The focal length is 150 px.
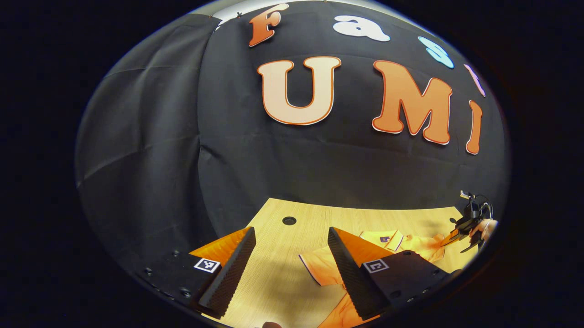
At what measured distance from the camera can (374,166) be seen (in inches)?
19.31

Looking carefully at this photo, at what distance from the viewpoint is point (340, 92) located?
0.410 meters

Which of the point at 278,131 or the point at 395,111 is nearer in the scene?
the point at 395,111

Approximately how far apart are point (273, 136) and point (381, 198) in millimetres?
559

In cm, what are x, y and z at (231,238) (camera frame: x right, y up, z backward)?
(-5.7, -7.5, -11.4)

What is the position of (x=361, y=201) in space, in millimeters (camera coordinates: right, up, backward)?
(305, -166, -582)

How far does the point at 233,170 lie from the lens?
1.986 feet

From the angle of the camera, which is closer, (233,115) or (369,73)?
(369,73)

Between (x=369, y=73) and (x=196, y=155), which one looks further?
(x=196, y=155)

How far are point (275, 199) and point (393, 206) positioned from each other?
1.900 ft

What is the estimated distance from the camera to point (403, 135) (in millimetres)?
392

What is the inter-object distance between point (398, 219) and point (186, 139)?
3.239ft

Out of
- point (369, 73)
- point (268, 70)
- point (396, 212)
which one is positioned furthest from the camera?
point (396, 212)

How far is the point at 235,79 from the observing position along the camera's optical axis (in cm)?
48.4

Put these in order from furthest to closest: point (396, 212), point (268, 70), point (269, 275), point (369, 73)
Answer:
point (396, 212)
point (268, 70)
point (369, 73)
point (269, 275)

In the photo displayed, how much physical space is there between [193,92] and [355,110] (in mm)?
660

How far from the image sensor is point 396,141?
1.358 ft

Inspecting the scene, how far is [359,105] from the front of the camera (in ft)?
1.337

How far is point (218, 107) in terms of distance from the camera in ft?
1.668

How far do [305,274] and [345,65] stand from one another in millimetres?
744

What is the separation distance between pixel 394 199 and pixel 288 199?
0.505 meters

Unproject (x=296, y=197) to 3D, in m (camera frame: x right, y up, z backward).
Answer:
(0.019, -0.157, -0.662)

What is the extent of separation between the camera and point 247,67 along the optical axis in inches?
18.72
